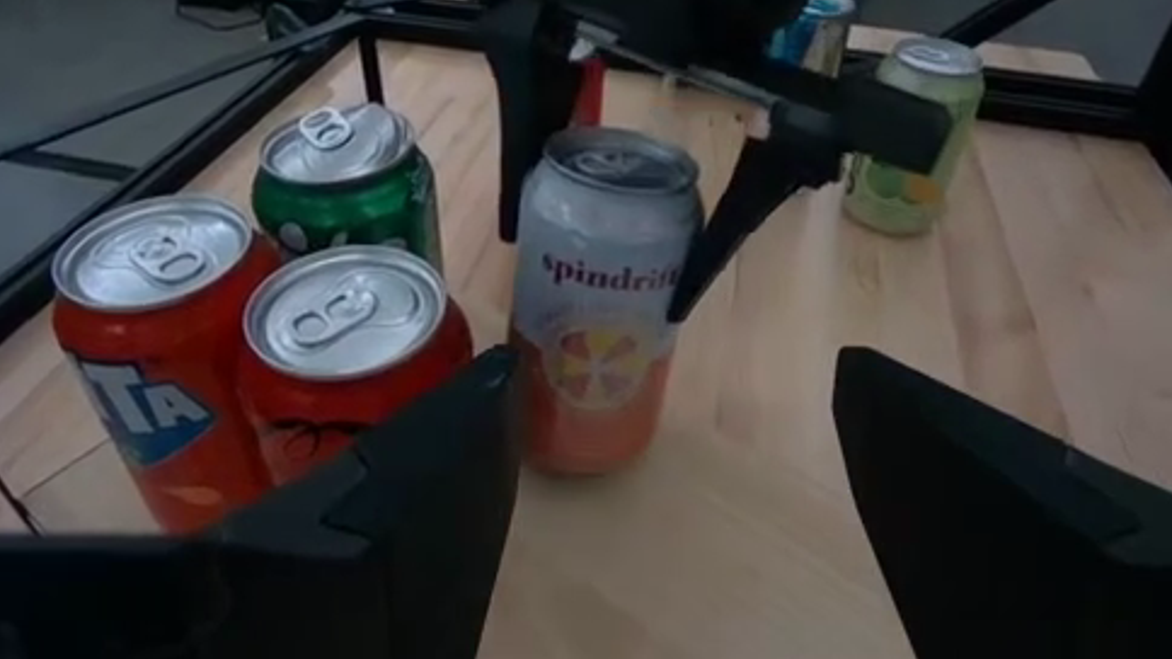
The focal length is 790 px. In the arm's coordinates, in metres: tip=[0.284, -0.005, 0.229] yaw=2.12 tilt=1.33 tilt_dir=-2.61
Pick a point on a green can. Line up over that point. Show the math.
Green can: at (345, 192)
Going straight down, the gripper lands: below the image
Gap right in the image ≈ -0.101 m
Gap up in the image ≈ 0.161 m
Image right, in the arm's axes = (cos(yaw), sin(yaw)) = (cos(2.12), sin(2.12)) = (-0.522, 0.853)
Image up, in the arm's axes = (-sin(yaw), cos(yaw)) = (-0.853, -0.522)
Move = gap right · image right + gap up · image up = -0.101 · (-0.522, 0.853) + 0.161 · (-0.853, -0.522) = (-0.085, -0.170) m
New position = tip + move = (0.284, -0.005) + (-0.085, -0.170) = (0.199, -0.175) m
Distance to move = √((-0.085)² + (-0.170)²) = 0.190 m
Lined up to begin with (within 0.02 m)? 0.190 ≥ 0.02, so no
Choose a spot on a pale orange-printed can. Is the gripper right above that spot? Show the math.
Pale orange-printed can: at (613, 204)
Going straight down, the gripper lands: below the image
Gap right in the image ≈ -0.006 m
Gap up in the image ≈ 0.141 m
Image right, in the arm's axes = (cos(yaw), sin(yaw)) = (cos(2.12), sin(2.12)) = (-0.522, 0.853)
Image up, in the arm's axes = (-sin(yaw), cos(yaw)) = (-0.853, -0.522)
Move = gap right · image right + gap up · image up = -0.006 · (-0.522, 0.853) + 0.141 · (-0.853, -0.522) = (-0.117, -0.079) m
New position = tip + move = (0.284, -0.005) + (-0.117, -0.079) = (0.167, -0.084) m
Distance to move = √((-0.117)² + (-0.079)²) = 0.141 m
Lined up (within 0.02 m)? 0.141 ≥ 0.02, so no
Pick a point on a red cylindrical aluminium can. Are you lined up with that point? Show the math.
Red cylindrical aluminium can: at (354, 318)
Going straight down, the gripper lands: below the image
Gap right in the image ≈ -0.079 m
Gap up in the image ≈ 0.092 m
Image right, in the arm's axes = (cos(yaw), sin(yaw)) = (cos(2.12), sin(2.12)) = (-0.522, 0.853)
Image up, in the arm's axes = (-sin(yaw), cos(yaw)) = (-0.853, -0.522)
Move = gap right · image right + gap up · image up = -0.079 · (-0.522, 0.853) + 0.092 · (-0.853, -0.522) = (-0.037, -0.115) m
New position = tip + move = (0.284, -0.005) + (-0.037, -0.115) = (0.247, -0.120) m
Distance to move = √((-0.037)² + (-0.115)²) = 0.121 m
Lined up (within 0.02 m)? 0.121 ≥ 0.02, so no
